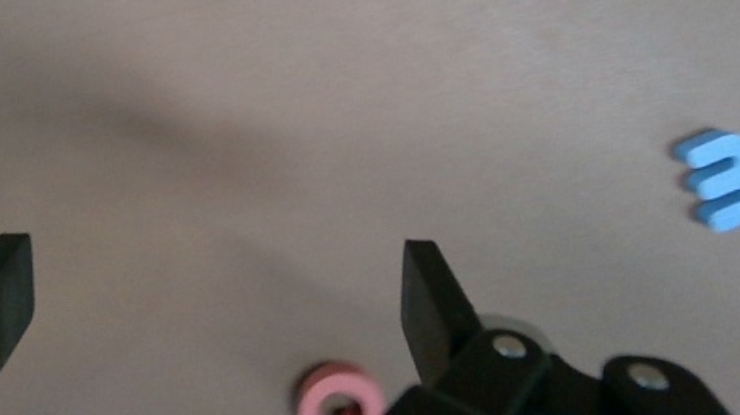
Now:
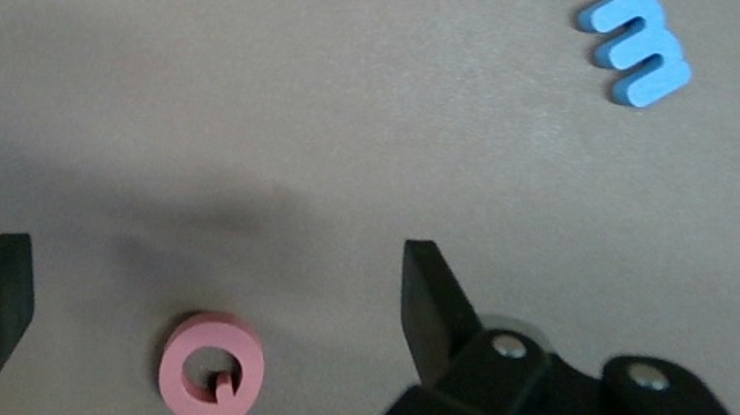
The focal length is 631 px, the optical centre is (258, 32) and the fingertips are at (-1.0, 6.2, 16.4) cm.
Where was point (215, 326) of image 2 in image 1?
[344, 378]
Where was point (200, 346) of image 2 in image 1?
[333, 391]
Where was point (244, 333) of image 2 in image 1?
[367, 385]
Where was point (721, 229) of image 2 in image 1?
out of view
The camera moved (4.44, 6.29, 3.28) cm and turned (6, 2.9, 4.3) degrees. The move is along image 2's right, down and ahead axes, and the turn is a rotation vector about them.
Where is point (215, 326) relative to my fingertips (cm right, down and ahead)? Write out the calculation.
In image 1: (344, 378)
Lens distortion: small
With the camera's turn undone = (344, 378) rotated by (-6, -2.9, -4.3) degrees = (346, 460)
Disparity in y = 460 - 326 = 134 px
Pixels from centre = 460 - 32 = 428 px
Depth = (focal length * move down - pixels from centre * move ahead) / disparity = (631 * 6.29 - 428 * 3.28) / 134 = (3968.99 - 1403.84) / 134 = 2565.15 / 134 = 19.1 cm
Right of the camera = (x - centre x) * depth / focal length = (215 - 258) * 19.1 / 631 = -1.3 cm
Down from the camera = (y - centre y) * depth / focal length = (326 - 32) * 19.1 / 631 = 8.9 cm
Offset = (right, down, depth) - fingertips = (-1.3, 8.9, 19.1) - (-1.0, 6.2, 16.4) = (-0.3, 2.7, 2.7) cm
Between the fingers? no
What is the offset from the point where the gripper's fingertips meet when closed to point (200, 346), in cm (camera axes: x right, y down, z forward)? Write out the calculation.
In image 1: (333, 391)
Lens distortion: small
With the camera's turn undone = (333, 391) rotated by (-6, -2.9, -4.3) degrees = (336, 476)
Disparity in x = 336 - 200 = 136 px
Pixels from centre = 336 - 258 = 78 px
Depth = (focal length * move right - pixels from centre * move ahead) / disparity = (631 * 4.44 - 78 * 3.28) / 136 = (2801.64 - 255.84) / 136 = 2545.8 / 136 = 18.7 cm
Right of the camera = (x - centre x) * depth / focal length = (200 - 258) * 18.7 / 631 = -1.7 cm
Down from the camera = (y - centre y) * depth / focal length = (346 - 32) * 18.7 / 631 = 9.3 cm
Offset = (right, down, depth) - fingertips = (-1.7, 9.3, 18.7) - (-1.0, 6.2, 16.4) = (-0.7, 3.1, 2.3) cm
Between the fingers? no
